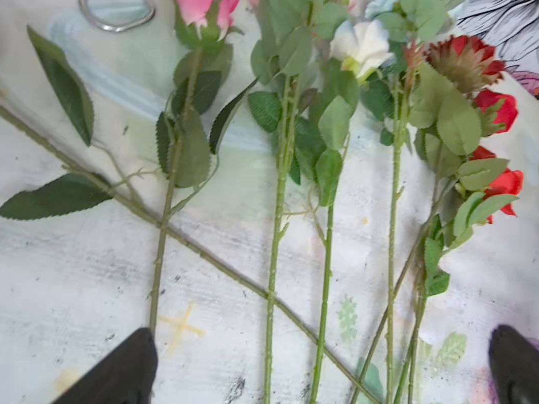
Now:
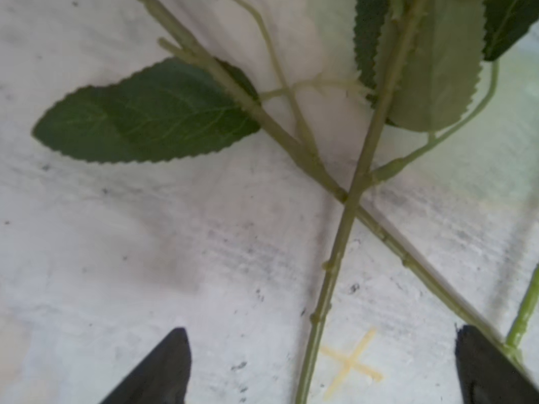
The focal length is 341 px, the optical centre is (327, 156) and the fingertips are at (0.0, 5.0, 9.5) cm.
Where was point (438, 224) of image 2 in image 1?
[220, 236]
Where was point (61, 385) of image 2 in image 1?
out of view
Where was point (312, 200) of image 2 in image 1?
[145, 233]
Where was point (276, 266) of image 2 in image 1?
[128, 271]
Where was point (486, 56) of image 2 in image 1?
[212, 152]
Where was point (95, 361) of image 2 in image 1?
[15, 346]
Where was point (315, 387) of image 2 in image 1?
[160, 345]
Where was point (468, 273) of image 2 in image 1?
[244, 260]
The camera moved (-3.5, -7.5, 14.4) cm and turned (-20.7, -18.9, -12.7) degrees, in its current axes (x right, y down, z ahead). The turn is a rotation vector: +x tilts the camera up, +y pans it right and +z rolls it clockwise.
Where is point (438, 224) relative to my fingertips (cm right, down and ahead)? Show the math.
Match in image 1: (220, 236)
Lens distortion: small
Without the rotation = (220, 236) rotated by (20.7, 18.9, 12.7) degrees = (336, 98)
Parallax in y = 98 - 224 = -126 px
Pixels from centre = 98 - 156 = -58 px
Depth = (focal length * move down - pixels from centre * move ahead) / parallax = (341 * (-7.5) - (-58) * 14.4) / (-126) = (-2557.5 - (-835.2)) / (-126) = -1722.3 / (-126) = 13.7 cm
Right of the camera = (x - centre x) * depth / focal length = (438 - 327) * 13.7 / 341 = 4.5 cm
Down from the camera = (y - centre y) * depth / focal length = (224 - 156) * 13.7 / 341 = 2.7 cm
From the fingertips = (right, down, depth) - fingertips = (4.5, 2.7, 13.7) - (0.0, 5.0, 9.5) = (4.5, -2.3, 4.2) cm
Would the fingertips close on that exact spot? no
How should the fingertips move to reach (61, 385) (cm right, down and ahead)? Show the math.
Match in image 1: out of view, so can't triangulate
Estimated depth ≈ 10.6 cm
Right of the camera ≈ -8.3 cm
Down from the camera ≈ 6.7 cm
From the fingertips = (right, down, depth) - fingertips = (-8.3, 6.7, 10.6) - (0.0, 5.0, 9.5) = (-8.3, 1.7, 1.1) cm
Would the fingertips close on that exact spot? no
